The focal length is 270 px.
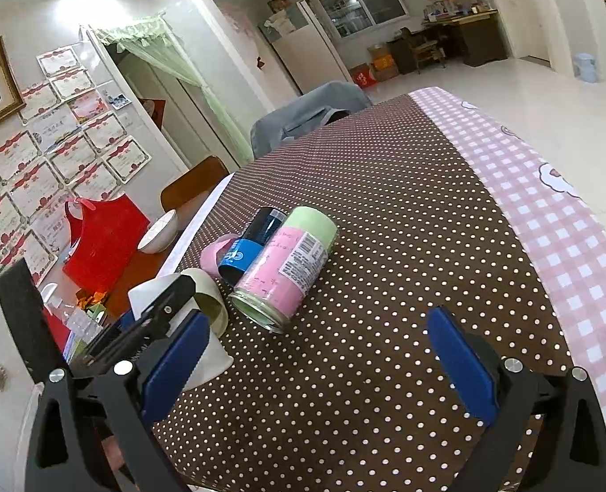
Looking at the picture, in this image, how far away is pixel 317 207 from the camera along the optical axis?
43.0cm

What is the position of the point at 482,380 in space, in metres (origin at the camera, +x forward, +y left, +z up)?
(0.062, -0.053, -0.041)

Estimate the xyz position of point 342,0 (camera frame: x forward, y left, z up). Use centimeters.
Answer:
(321.4, -59.5, 418.0)

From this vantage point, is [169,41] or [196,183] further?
[169,41]

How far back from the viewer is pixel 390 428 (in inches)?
6.16

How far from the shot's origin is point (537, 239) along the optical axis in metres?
0.183

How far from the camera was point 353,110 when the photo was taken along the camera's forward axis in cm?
89.1

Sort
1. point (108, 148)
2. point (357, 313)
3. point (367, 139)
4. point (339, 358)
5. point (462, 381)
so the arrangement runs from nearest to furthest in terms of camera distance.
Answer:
point (462, 381)
point (339, 358)
point (357, 313)
point (367, 139)
point (108, 148)

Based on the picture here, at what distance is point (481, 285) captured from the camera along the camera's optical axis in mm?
193

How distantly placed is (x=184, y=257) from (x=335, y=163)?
1.294 ft

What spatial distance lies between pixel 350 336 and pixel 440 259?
11.2cm

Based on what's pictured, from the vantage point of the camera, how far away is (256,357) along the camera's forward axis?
0.902ft

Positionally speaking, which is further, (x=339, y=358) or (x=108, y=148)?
(x=108, y=148)

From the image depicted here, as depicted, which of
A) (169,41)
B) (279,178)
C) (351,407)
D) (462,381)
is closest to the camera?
(462,381)

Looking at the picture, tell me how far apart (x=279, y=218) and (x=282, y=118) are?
785mm

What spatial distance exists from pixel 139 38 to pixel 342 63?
8.949ft

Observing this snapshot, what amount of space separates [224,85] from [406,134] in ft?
7.336

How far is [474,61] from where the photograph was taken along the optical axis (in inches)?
95.11

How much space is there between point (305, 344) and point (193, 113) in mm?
2524

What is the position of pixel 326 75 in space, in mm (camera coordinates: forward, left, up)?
(3256, -299, 2356)

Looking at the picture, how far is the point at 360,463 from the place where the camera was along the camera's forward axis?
0.476ft

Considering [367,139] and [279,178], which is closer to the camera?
[367,139]

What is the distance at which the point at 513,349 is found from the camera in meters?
0.142
